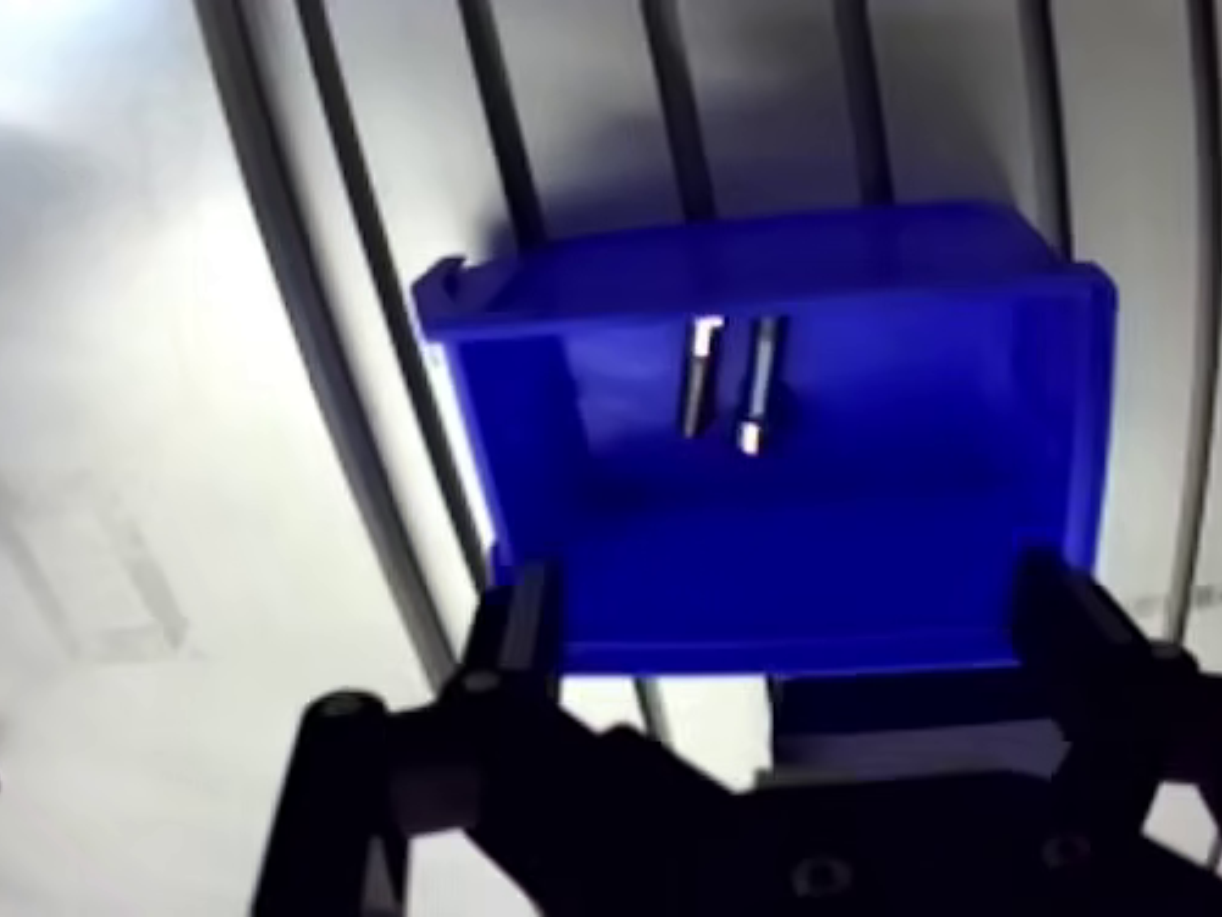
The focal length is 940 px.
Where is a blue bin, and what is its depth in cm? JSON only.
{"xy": [811, 559], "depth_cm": 26.2}
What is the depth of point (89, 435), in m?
0.320
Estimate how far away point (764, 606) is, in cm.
25.0
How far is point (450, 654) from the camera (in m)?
0.358
